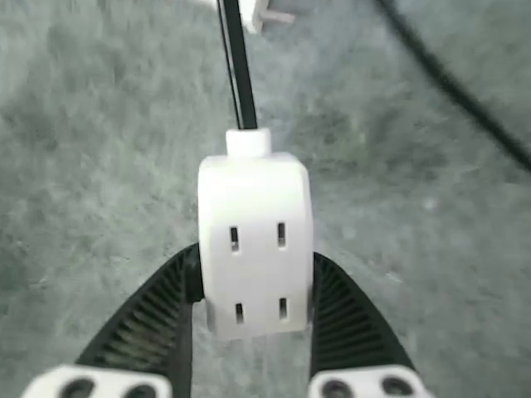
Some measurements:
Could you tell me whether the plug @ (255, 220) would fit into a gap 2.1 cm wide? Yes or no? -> no
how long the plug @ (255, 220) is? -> 6.2 cm
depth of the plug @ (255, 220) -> 10.6 cm
